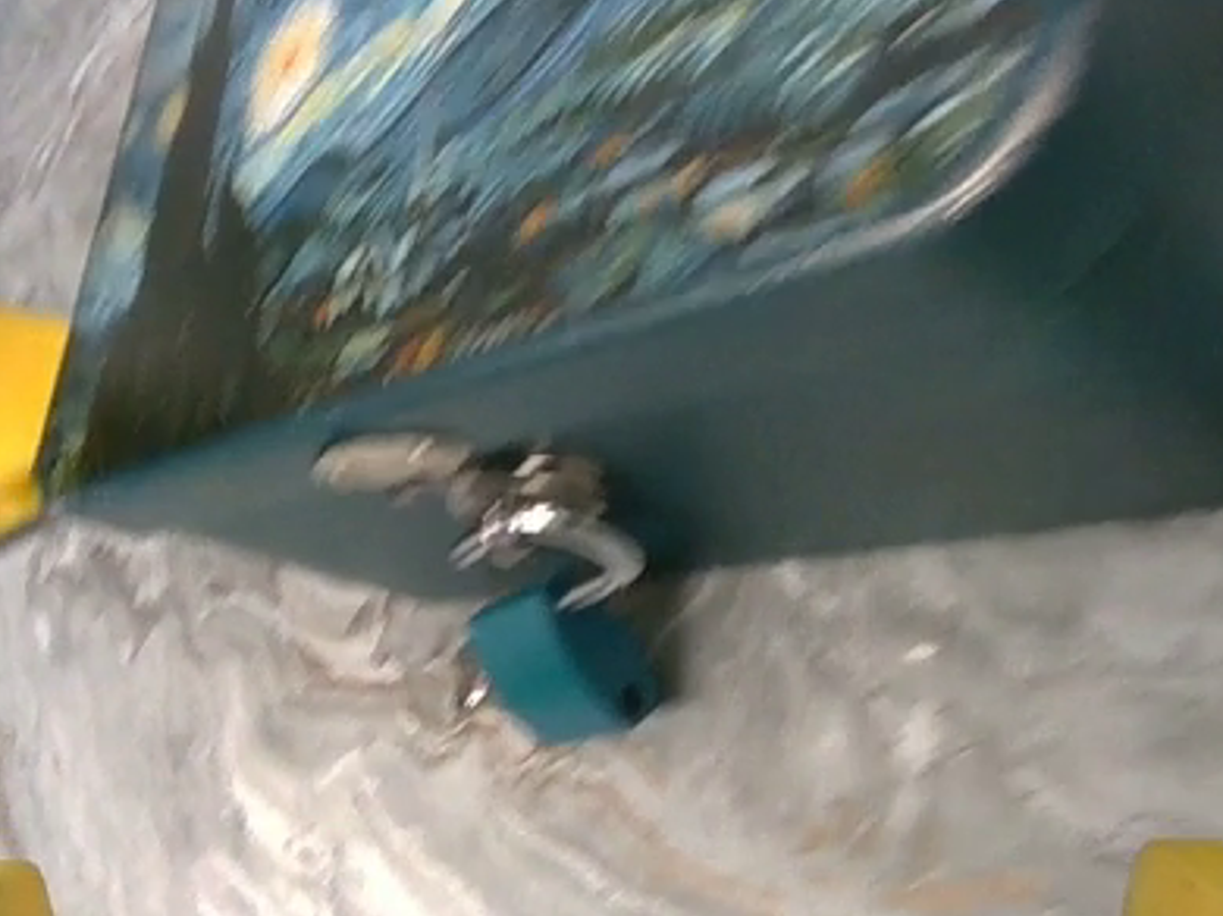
* **the small blue padlock seen at (x=566, y=650) grasp width (inches):** 1.0
* **sensor-to-swirly blue-and-yellow box seen at (x=603, y=39) distance (inches):** 4.7
* **3D dist the swirly blue-and-yellow box seen at (x=603, y=39) to the small blue padlock seen at (x=566, y=650) (inches):** 3.5
* **the hasp seen at (x=509, y=494)/the small blue padlock seen at (x=566, y=650) closer to camera:** hasp
